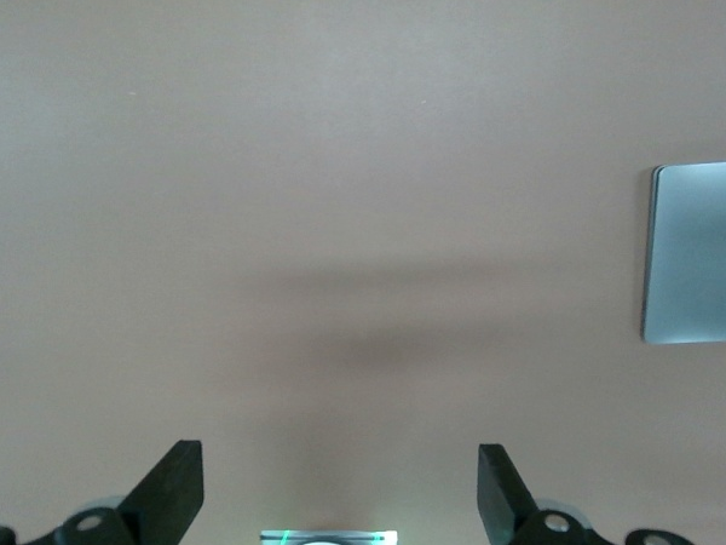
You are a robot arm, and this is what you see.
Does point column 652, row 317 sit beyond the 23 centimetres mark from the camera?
yes
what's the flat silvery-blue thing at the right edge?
looks like a laptop
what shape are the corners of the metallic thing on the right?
rounded
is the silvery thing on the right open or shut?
it's shut and lying flat.
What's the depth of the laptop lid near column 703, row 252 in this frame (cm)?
Maybe 52.3 centimetres.
